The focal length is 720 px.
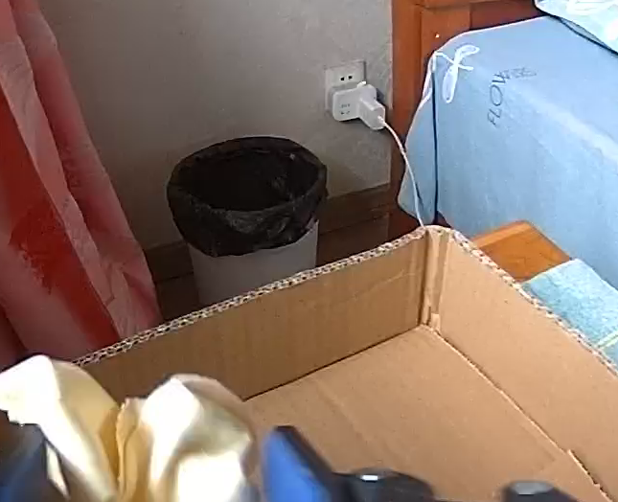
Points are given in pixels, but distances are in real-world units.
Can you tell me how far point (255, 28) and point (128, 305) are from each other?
52.8 centimetres

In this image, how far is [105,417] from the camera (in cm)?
13.7

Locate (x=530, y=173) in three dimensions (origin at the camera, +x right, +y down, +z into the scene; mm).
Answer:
(314, -107, 968)

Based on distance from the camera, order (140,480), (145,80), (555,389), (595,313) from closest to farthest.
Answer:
(140,480)
(555,389)
(595,313)
(145,80)

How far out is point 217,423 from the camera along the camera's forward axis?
140mm

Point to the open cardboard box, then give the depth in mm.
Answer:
(452, 394), 349 mm

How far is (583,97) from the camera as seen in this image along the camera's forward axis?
0.938 metres

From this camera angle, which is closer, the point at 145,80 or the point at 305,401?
the point at 305,401

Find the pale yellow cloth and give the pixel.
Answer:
(164, 490)

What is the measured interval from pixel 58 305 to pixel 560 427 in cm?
59.5

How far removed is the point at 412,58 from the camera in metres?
1.165

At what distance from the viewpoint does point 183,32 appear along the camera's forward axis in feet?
3.625

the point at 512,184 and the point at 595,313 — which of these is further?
the point at 512,184

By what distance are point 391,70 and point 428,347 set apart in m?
1.006

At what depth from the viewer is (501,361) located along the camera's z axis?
343 millimetres

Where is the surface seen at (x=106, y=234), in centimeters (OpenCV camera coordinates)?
(-26.9, -2.3, 92.9)

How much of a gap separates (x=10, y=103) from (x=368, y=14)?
2.551 ft

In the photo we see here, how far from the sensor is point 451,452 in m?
0.320

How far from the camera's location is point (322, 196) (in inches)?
44.84

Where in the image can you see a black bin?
(244, 213)
